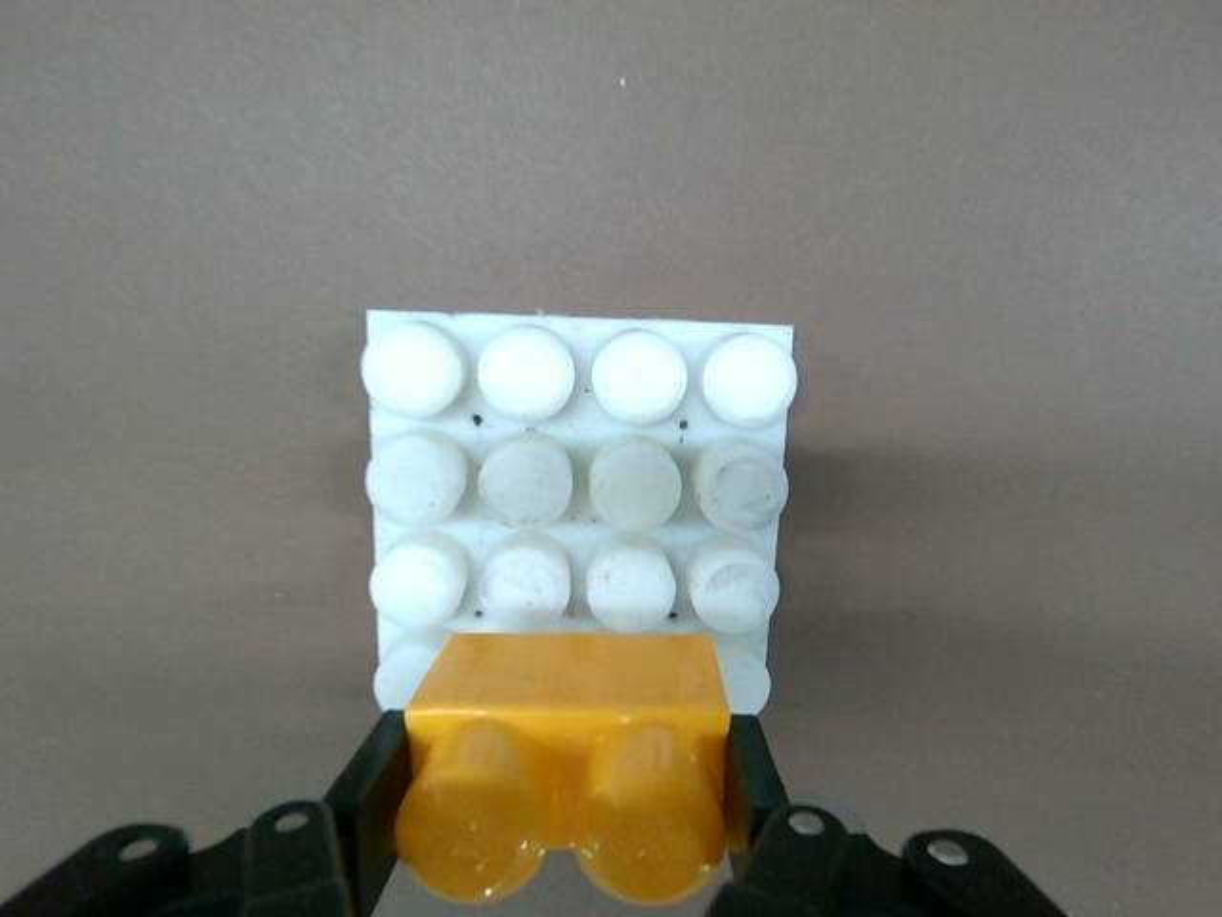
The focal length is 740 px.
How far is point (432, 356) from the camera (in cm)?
20.7
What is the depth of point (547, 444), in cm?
21.8
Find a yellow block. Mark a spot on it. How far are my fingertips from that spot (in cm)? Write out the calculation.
Where the fingertips would meet: at (570, 746), depth ≈ 16.4 cm
Yellow block: at (564, 782), depth ≈ 14.1 cm
Forward = object depth - fingertip depth = 14.1 - 16.4 = -2.3 cm
Right of the fingertips ≈ 0.0 cm
Down from the fingertips ≈ -0.2 cm
Distance = √(forward² + right² + down²) = √((-2.3)² + 0.0² + (-0.2)²) = 2.3 cm
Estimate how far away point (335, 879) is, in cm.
9.4
